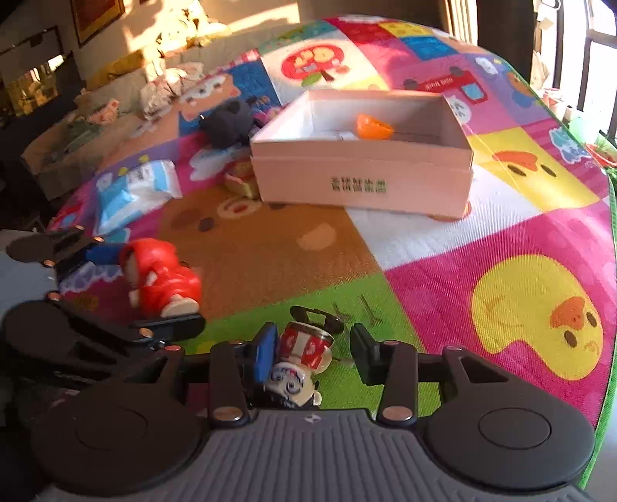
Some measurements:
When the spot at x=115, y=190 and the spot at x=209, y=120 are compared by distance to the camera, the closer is the spot at x=115, y=190.
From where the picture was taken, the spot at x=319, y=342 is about 13.0 centimeters away.
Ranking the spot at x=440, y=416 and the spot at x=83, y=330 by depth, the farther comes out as the spot at x=83, y=330.
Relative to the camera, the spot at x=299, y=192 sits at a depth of 26.9 centimeters.
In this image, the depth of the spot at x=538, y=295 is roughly 16.9 centimeters.
